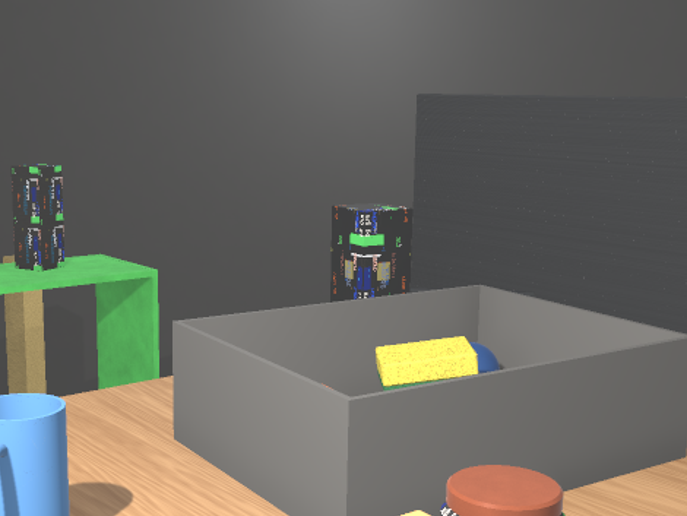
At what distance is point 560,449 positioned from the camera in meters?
0.88

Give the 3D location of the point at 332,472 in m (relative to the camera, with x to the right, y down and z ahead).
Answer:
(-0.008, 0.163, 0.763)

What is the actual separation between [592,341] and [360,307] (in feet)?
0.81

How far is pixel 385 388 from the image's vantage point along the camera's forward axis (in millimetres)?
974

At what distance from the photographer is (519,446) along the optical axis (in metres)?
0.85

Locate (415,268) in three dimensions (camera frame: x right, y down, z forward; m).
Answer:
(0.184, 0.026, 2.581)

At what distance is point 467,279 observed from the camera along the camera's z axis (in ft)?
8.04

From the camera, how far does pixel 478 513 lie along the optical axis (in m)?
0.62

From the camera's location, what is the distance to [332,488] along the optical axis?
0.77 metres

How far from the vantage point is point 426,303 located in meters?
1.15

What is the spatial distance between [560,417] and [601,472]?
84 millimetres

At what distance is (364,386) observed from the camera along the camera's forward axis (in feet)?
3.68

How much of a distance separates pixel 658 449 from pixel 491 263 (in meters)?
1.44

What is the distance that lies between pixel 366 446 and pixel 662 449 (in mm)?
354

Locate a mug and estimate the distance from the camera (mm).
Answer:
(21,480), 707 mm
